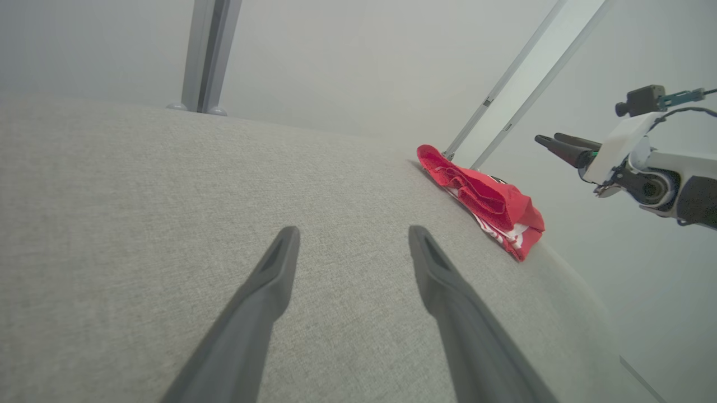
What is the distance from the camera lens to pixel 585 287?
1.353ft

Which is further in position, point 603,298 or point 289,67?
point 603,298

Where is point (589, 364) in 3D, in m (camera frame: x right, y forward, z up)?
(0.232, 0.263, -0.170)

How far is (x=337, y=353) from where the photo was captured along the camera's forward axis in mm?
141

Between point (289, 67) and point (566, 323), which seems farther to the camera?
point (289, 67)

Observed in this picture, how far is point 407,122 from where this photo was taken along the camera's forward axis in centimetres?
89.7

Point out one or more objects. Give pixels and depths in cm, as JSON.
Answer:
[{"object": "garment", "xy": [487, 199], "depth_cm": 36.8}]

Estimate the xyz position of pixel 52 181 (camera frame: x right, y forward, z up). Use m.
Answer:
(-0.164, 0.140, 0.007)

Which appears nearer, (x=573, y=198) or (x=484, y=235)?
(x=484, y=235)

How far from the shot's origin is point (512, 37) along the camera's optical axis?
2.945 ft

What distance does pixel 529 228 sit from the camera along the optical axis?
1.397ft

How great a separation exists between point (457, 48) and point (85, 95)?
85.8 centimetres

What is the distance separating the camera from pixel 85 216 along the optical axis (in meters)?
0.134

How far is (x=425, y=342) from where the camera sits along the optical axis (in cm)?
17.3

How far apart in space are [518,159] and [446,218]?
0.872 metres

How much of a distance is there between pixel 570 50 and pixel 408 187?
97.5cm

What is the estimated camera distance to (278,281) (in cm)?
8.2

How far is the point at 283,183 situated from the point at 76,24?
39.7 cm
